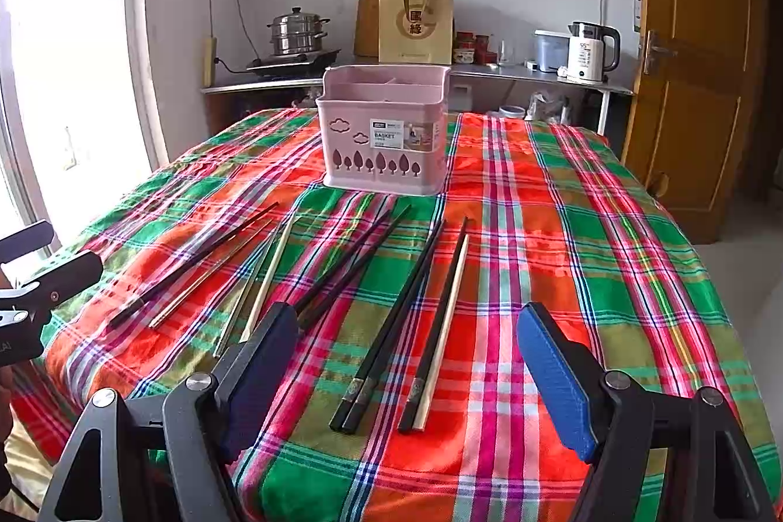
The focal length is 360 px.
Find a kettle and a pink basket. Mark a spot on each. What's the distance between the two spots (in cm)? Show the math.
Kettle: pixel (587, 65), depth ≈ 113.7 cm
Pink basket: pixel (382, 117), depth ≈ 38.8 cm
Offset in the image plane ≈ 84.2 cm
Depth offset = 113.7 - 38.8 = 74.9 cm
Total distance = sqrt(offset in the image plane^2 + depth offset^2) = sqrt(84.2^2 + 74.9^2) = 112.7 cm
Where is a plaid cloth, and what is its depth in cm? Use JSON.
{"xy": [473, 497], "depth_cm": 13.6}
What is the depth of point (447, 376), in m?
0.212
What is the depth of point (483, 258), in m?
0.317
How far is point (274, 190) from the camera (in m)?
0.433
